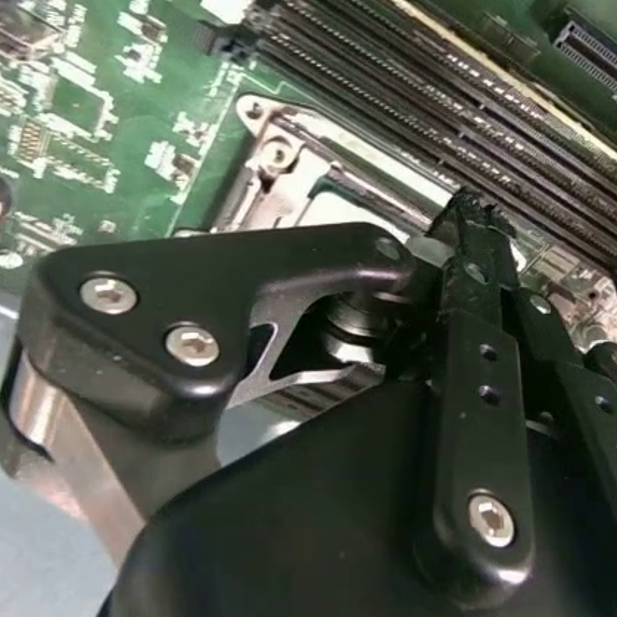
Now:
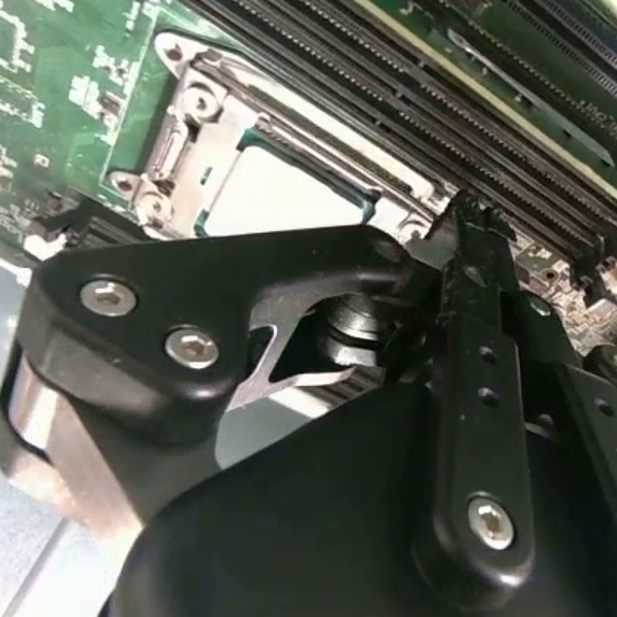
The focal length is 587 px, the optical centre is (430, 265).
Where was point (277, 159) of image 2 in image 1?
[345, 204]
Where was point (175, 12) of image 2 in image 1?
[257, 76]
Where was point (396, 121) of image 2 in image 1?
[458, 159]
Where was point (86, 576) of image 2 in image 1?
out of view
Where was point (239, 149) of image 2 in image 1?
[309, 197]
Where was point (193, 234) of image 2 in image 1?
hidden
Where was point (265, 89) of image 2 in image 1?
[337, 139]
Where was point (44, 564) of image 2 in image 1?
out of view
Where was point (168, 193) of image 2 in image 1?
hidden
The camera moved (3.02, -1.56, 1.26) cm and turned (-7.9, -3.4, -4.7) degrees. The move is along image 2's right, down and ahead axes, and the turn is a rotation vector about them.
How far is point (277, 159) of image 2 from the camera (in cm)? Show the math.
Same point in image 1: (345, 204)
Lens distortion: small
Corrected for the turn = (345, 204) rotated by (7.9, 3.4, 4.7) degrees = (387, 116)
Disparity in x = 387 - 277 = 110 px
Pixels from centre = 387 - 430 = -43 px
Depth = (focal length × move right - pixels from centre × move ahead) / disparity = (587 × 3.02 - (-43) × 1.26) / 110 = (1772.74 - (-54.18)) / 110 = 1826.92 / 110 = 16.6 cm
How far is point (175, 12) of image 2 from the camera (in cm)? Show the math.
Same point in image 1: (257, 76)
Lens distortion: small
Corrected for the turn = (257, 76) rotated by (7.9, 3.4, 4.7) degrees = (305, -27)
Disparity in x = 305 - 175 = 130 px
Pixels from centre = 305 - 430 = -125 px
Depth = (focal length × move right - pixels from centre × move ahead) / disparity = (587 × 3.02 - (-125) × 1.26) / 130 = (1772.74 - (-157.5)) / 130 = 1930.24 / 130 = 14.8 cm
